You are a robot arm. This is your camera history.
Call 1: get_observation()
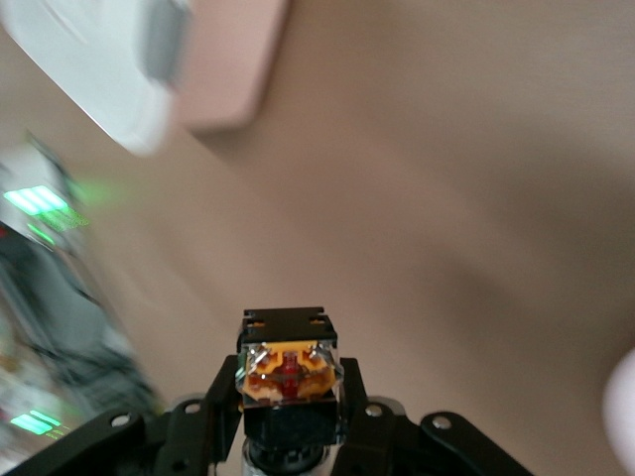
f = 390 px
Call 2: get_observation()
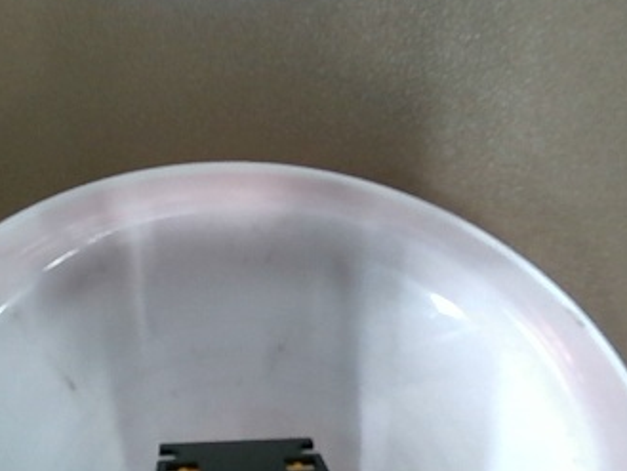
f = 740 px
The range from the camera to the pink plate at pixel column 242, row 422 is 6.2 in.
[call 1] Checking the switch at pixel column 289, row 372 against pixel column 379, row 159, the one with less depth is the switch at pixel column 289, row 372.
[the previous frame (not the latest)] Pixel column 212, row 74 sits 14.6 in from the camera.
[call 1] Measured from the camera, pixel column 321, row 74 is 15.2 in away.
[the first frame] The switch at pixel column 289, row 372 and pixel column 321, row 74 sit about 13.1 in from each other.
